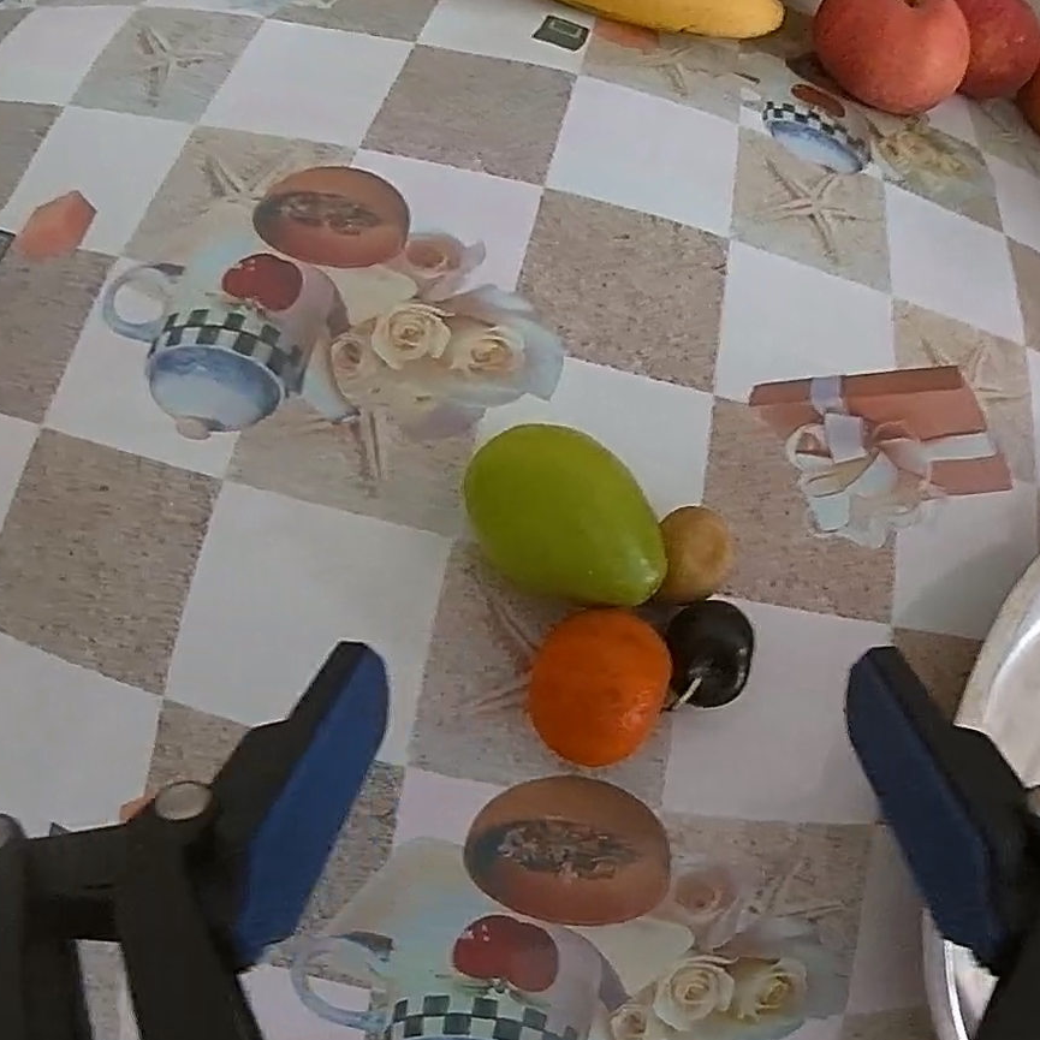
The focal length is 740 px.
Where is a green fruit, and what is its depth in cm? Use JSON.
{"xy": [560, 515], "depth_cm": 16.8}
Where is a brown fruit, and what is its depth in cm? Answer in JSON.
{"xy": [701, 552], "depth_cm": 18.3}
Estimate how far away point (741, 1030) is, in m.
0.15
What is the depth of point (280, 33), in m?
0.24
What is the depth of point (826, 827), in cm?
18.4
